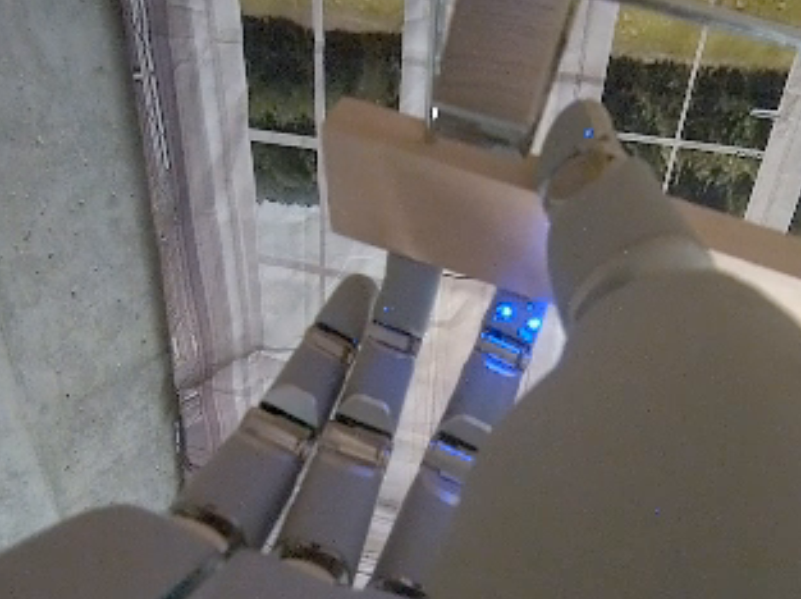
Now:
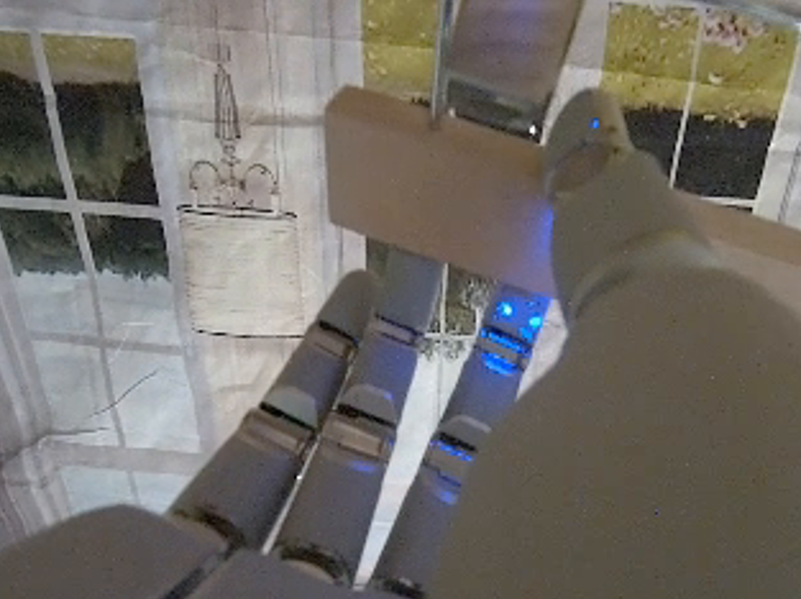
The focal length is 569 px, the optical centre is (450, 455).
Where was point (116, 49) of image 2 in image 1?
[387, 1]
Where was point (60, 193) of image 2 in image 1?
[311, 131]
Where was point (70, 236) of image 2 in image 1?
[311, 171]
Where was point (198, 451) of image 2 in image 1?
hidden
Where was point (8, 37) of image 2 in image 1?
out of view
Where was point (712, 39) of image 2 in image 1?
out of view
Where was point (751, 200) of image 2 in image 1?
out of view
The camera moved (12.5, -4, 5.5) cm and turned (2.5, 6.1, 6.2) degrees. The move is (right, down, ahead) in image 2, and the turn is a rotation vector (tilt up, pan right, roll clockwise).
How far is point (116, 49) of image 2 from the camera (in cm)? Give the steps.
Match in image 1: (387, 1)
Lens distortion: small, but non-square pixels can throw off triangulation
Depth by eye ≈ 47.6 cm
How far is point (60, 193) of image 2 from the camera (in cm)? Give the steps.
Match in image 1: (311, 131)
Lens distortion: small, but non-square pixels can throw off triangulation
Depth by eye ≈ 53.1 cm
